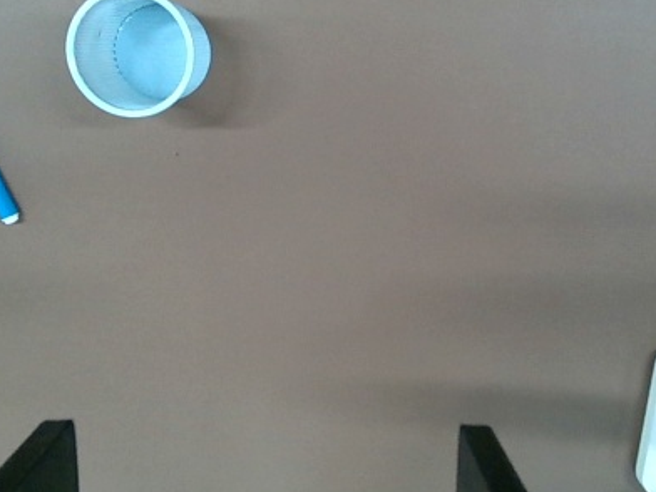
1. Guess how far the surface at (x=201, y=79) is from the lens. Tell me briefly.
The depth of the surface at (x=201, y=79) is 51.8 cm.
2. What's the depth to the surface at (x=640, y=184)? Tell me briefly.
The surface at (x=640, y=184) sits 57.3 cm from the camera.
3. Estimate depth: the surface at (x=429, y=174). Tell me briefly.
The distance between the lens and the surface at (x=429, y=174) is 56.8 cm.
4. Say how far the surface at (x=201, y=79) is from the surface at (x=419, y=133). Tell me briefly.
Straight-line distance, the surface at (x=201, y=79) to the surface at (x=419, y=133): 19.0 cm.
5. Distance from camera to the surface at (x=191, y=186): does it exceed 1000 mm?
No
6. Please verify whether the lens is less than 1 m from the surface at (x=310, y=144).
Yes
